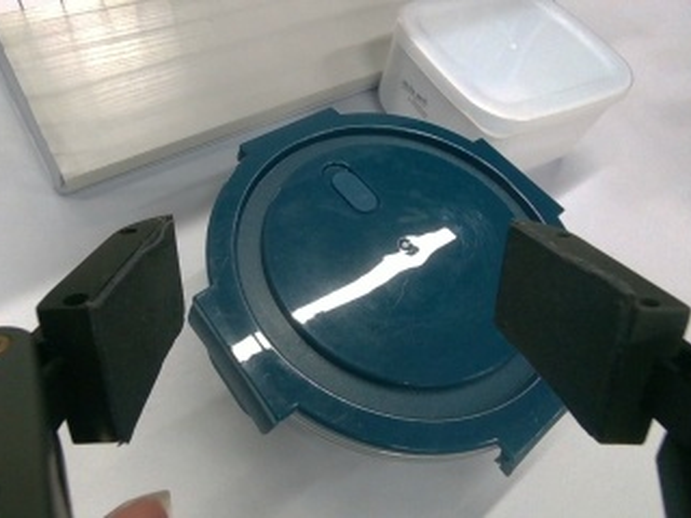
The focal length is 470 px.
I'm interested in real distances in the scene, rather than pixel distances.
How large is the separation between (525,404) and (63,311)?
14.2 centimetres

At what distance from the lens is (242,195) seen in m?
0.175

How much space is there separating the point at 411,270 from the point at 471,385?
0.142 feet

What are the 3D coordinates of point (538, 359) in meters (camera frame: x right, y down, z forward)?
(0.039, 0.020, 0.097)

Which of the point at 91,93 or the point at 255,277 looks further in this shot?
the point at 91,93

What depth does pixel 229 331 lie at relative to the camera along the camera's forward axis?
147mm

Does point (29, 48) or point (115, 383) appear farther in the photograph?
point (29, 48)

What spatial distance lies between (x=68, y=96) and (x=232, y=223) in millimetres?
168

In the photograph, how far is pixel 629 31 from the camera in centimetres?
46.0

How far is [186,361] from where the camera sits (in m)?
0.203

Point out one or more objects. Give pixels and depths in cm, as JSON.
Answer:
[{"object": "blue lid", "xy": [378, 281], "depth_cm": 16.6}]

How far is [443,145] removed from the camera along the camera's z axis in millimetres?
212

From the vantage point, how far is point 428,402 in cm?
15.0

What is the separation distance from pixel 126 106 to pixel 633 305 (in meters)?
0.268

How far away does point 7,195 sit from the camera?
228mm

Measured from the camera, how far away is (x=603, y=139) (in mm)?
357

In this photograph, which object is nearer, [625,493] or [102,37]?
[625,493]

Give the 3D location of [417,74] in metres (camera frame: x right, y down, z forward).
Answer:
(0.040, -0.104, 0.267)
